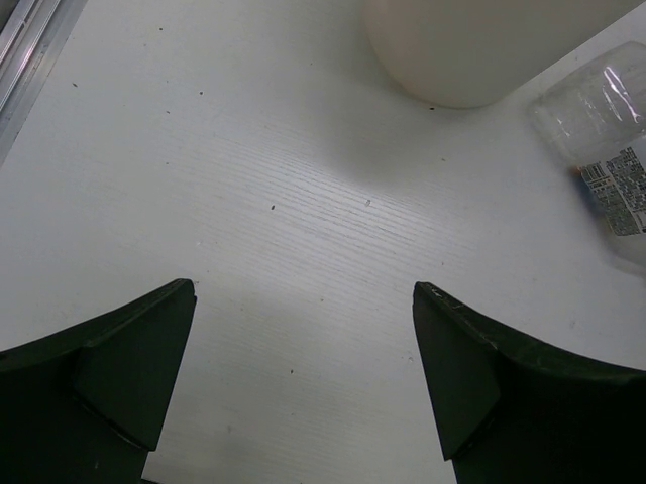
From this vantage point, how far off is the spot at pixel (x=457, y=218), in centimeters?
Depth: 32.1 cm.
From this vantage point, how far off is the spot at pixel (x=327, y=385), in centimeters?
Depth: 29.0 cm.
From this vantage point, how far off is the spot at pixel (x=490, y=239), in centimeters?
Depth: 32.3 cm.
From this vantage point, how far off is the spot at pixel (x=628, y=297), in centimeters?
Depth: 33.6 cm.
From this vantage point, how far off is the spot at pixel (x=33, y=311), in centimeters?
Depth: 26.7 cm.
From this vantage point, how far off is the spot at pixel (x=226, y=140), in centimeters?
Depth: 30.1 cm.
